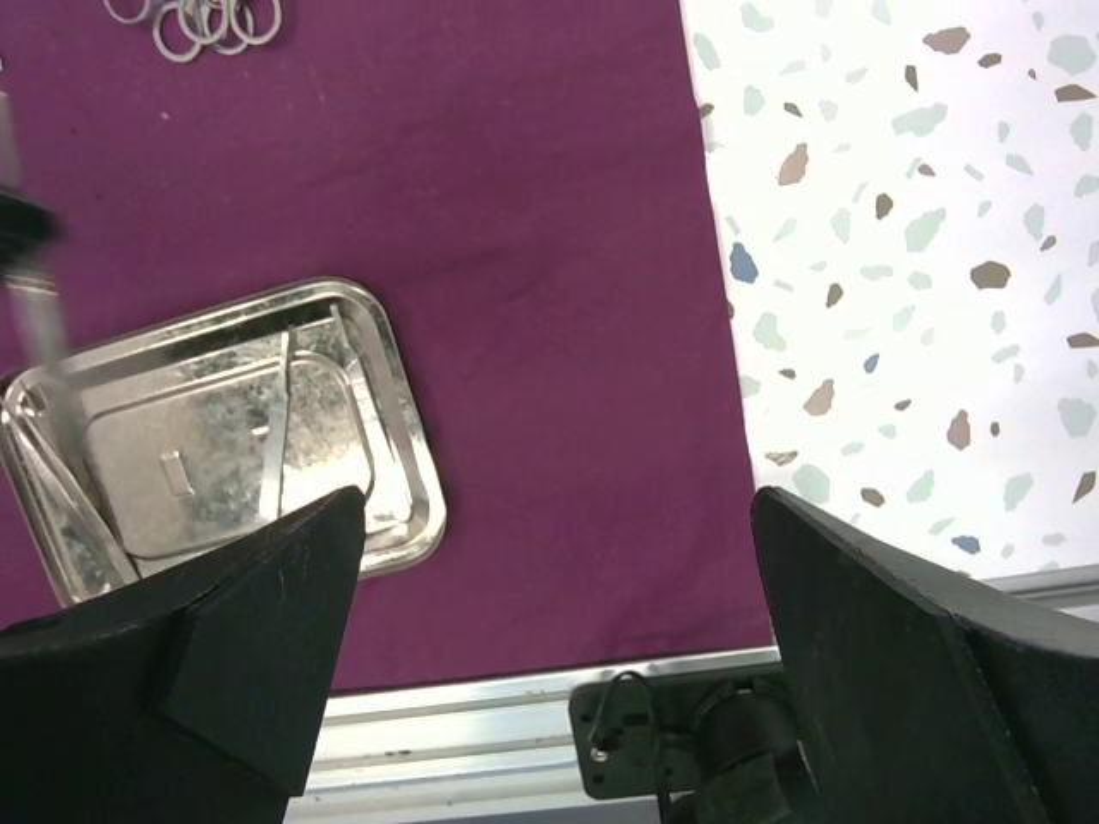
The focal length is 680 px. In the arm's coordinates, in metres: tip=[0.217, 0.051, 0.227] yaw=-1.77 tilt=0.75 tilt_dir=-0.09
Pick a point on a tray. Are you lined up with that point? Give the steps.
Tray: pixel (284, 378)
Going straight down, the gripper lands at: (602, 404)
Error right in the image ≈ -0.175 m
Error up in the image ≈ 0.013 m
Image right, in the arm's axes = (cos(yaw), sin(yaw)) = (cos(-1.77), sin(-1.77)) = (-0.198, -0.980)
Image up, in the arm's axes = (-sin(yaw), cos(yaw)) = (0.980, -0.198)
Move = error right × image right + error up × image up = -0.175 × (-0.198, -0.980) + 0.013 × (0.980, -0.198) = (0.047, 0.169) m
New position = tip + move = (0.217, 0.051) + (0.047, 0.169) = (0.264, 0.220) m
Length of the move = √(0.047² + 0.169²) = 0.175 m
Lined up (within 0.02 m)? 0.175 ≥ 0.02, so no
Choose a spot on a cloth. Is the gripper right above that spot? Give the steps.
Cloth: pixel (486, 162)
Going straight down, the gripper lands at: (602, 404)
Error right in the image ≈ -0.059 m
Error up in the image ≈ 0.125 m
Image right, in the arm's axes = (cos(yaw), sin(yaw)) = (cos(-1.77), sin(-1.77)) = (-0.198, -0.980)
Image up, in the arm's axes = (-sin(yaw), cos(yaw)) = (0.980, -0.198)
Move = error right × image right + error up × image up = -0.059 × (-0.198, -0.980) + 0.125 × (0.980, -0.198) = (0.134, 0.033) m
New position = tip + move = (0.217, 0.051) + (0.134, 0.033) = (0.351, 0.084) m
Length of the move = √(0.134² + 0.033²) = 0.138 m
Lined up (within 0.02 m)? 0.138 ≥ 0.02, so no
